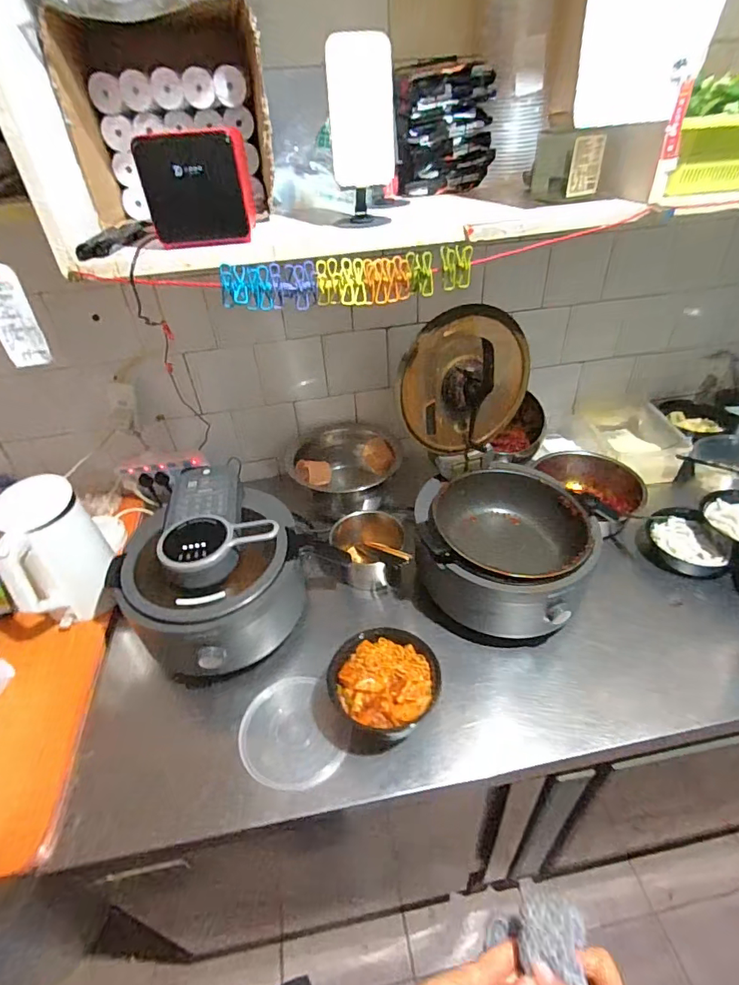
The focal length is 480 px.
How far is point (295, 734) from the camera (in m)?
0.76
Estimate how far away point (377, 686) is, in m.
0.72
